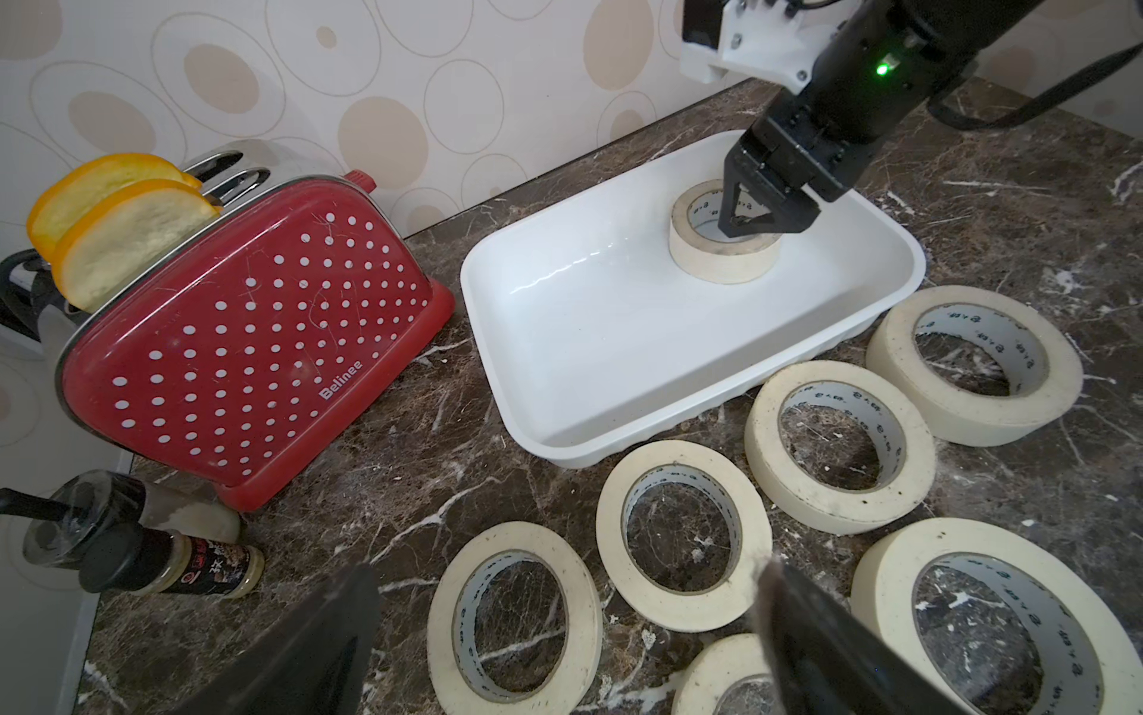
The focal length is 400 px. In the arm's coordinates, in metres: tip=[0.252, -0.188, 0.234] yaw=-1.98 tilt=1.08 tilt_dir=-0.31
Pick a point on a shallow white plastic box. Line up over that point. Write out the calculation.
Shallow white plastic box: pixel (617, 346)
Where the gripper would land: (625, 629)
Gap right in the image ≈ 0.010 m
Gap up in the image ≈ 0.221 m
Image right, in the arm's axes = (cos(yaw), sin(yaw)) = (cos(-1.98), sin(-1.98)) = (-0.398, -0.917)
Image up, in the arm's axes = (-sin(yaw), cos(yaw)) = (0.917, -0.398)
Move = gap right × image right + gap up × image up = 0.010 × (-0.398, -0.917) + 0.221 × (0.917, -0.398) = (0.199, -0.097) m
Goal = tip + move = (0.252, -0.188) + (0.199, -0.097) = (0.451, -0.285) m
Distance to move = √(0.199² + (-0.097)²) = 0.221 m
Lined up to begin with (within 0.02 m)? 0.221 ≥ 0.02, so no
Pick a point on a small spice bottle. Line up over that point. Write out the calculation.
Small spice bottle: pixel (137, 559)
Where the gripper would land: (625, 629)
Gap right in the image ≈ -0.316 m
Gap up in the image ≈ 0.034 m
Image right, in the arm's axes = (cos(yaw), sin(yaw)) = (cos(-1.98), sin(-1.98)) = (-0.398, -0.917)
Image up, in the arm's axes = (-sin(yaw), cos(yaw)) = (0.917, -0.398)
Move = gap right × image right + gap up × image up = -0.316 × (-0.398, -0.917) + 0.034 × (0.917, -0.398) = (0.157, 0.276) m
Goal = tip + move = (0.252, -0.188) + (0.157, 0.276) = (0.409, 0.088) m
Distance to move = √(0.157² + 0.276²) = 0.318 m
Lined up to begin with (within 0.02 m)? 0.318 ≥ 0.02, so no
